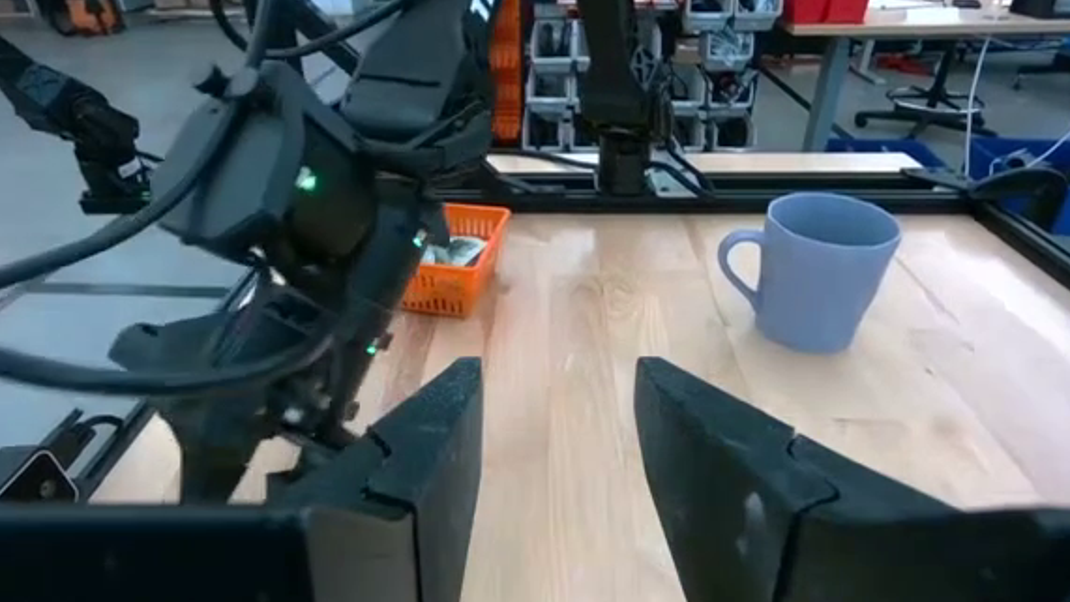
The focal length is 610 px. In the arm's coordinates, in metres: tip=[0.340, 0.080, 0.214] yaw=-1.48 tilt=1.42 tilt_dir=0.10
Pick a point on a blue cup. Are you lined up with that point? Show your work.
Blue cup: at (814, 308)
Going straight down, the gripper lands: below the picture
Offset right in the picture ≈ 0.203 m
Offset up in the picture ≈ 0.281 m
Picture right, in the arm's axes = (cos(yaw), sin(yaw)) = (cos(-1.48), sin(-1.48)) = (0.091, -0.996)
Picture up, in the arm's axes = (-sin(yaw), cos(yaw)) = (0.996, 0.091)
Move = offset right * picture right + offset up * picture up = 0.203 * (0.091, -0.996) + 0.281 * (0.996, 0.091) = (0.298, -0.177) m
Target = tip + move = (0.340, 0.080) + (0.298, -0.177) = (0.638, -0.097) m
Length of the move = sqrt(0.298^2 + (-0.177)^2) = 0.347 m
Lined up (within 0.02 m)? 0.347 >= 0.02, so no
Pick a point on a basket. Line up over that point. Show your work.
Basket: at (443, 293)
Going straight down, the gripper lands: below the picture
Offset right in the picture ≈ -0.069 m
Offset up in the picture ≈ 0.342 m
Picture right, in the arm's axes = (cos(yaw), sin(yaw)) = (cos(-1.48), sin(-1.48)) = (0.091, -0.996)
Picture up, in the arm's axes = (-sin(yaw), cos(yaw)) = (0.996, 0.091)
Move = offset right * picture right + offset up * picture up = -0.069 * (0.091, -0.996) + 0.342 * (0.996, 0.091) = (0.334, 0.100) m
Target = tip + move = (0.340, 0.080) + (0.334, 0.100) = (0.674, 0.180) m
Length of the move = sqrt(0.334^2 + 0.100^2) = 0.349 m
Lined up before moving (within 0.02 m)? 0.349 >= 0.02, so no
